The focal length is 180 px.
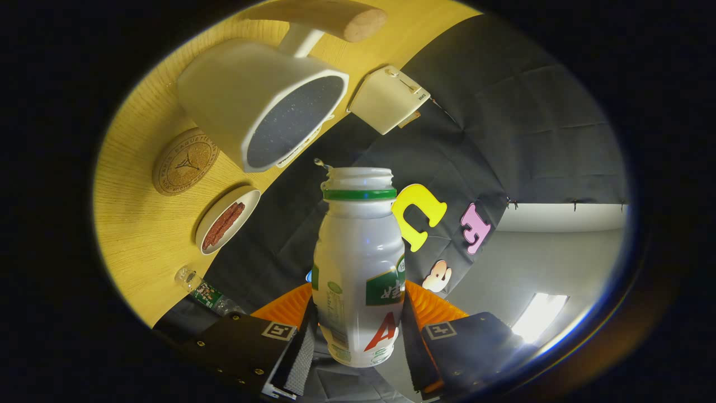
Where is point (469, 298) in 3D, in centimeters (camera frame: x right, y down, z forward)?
(97.1, 92.5, 125.3)

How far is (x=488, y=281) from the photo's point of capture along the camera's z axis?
127.1 centimetres

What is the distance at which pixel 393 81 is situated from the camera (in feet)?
1.158

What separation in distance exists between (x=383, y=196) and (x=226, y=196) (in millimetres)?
306

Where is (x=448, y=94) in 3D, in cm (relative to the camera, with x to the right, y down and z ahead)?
(48.4, -73.5, 74.4)

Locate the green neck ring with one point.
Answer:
(359, 195)

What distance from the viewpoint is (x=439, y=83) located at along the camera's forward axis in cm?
70.9

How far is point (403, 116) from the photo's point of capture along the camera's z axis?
45.0 centimetres

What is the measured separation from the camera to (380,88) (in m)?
0.372

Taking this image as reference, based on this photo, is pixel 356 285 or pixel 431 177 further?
pixel 431 177

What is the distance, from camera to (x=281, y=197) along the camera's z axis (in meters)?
0.660

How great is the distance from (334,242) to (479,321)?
0.295 feet

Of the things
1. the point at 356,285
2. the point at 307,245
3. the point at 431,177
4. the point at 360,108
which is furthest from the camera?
the point at 431,177

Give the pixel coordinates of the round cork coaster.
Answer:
(185,160)

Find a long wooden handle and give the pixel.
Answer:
(328, 18)

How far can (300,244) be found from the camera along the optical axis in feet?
2.233

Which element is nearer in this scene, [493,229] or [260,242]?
[260,242]

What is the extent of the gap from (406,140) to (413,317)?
923 millimetres

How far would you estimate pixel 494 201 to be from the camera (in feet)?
3.635

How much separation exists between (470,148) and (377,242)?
4.104ft
